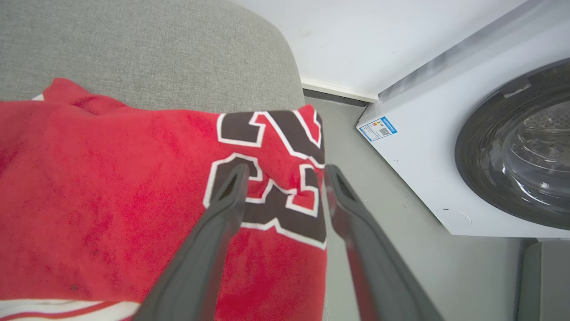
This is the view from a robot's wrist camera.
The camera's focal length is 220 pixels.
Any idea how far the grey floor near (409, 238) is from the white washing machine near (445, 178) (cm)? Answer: Close to 24.7 cm.
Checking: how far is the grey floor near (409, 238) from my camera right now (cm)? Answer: 77.1 cm from the camera.
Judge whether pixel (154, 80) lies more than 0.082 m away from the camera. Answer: Yes
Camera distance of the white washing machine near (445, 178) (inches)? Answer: 29.7 in or so.
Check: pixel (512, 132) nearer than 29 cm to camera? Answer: No
